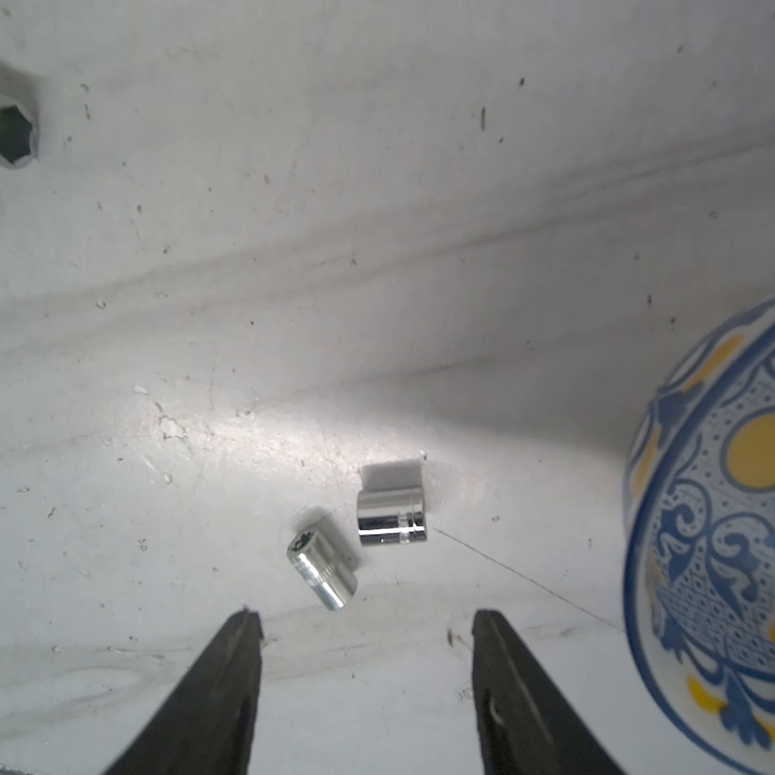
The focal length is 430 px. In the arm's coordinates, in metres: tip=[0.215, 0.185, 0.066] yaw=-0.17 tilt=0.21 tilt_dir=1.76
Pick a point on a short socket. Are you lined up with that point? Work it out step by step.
Short socket: at (316, 560)
Going straight down, the gripper lands at: (382, 517)
Gap right in the picture: about -0.021 m
Gap up in the picture: about -0.017 m
Picture right, in the arm's axes = (cos(yaw), sin(yaw)) = (cos(-0.17), sin(-0.17)) = (0.986, -0.169)
Picture up, in the arm's axes = (-sin(yaw), cos(yaw)) = (0.169, 0.986)
Move = gap right * picture right + gap up * picture up = -0.021 * (0.986, -0.169) + (-0.017) * (0.169, 0.986) = (-0.024, -0.013) m
Target = tip + move = (0.215, 0.185) + (-0.024, -0.013) = (0.191, 0.172) m
Length of the move = sqrt((-0.024)^2 + (-0.013)^2) = 0.027 m
Lined up (within 0.02 m)? 0.027 >= 0.02, so no
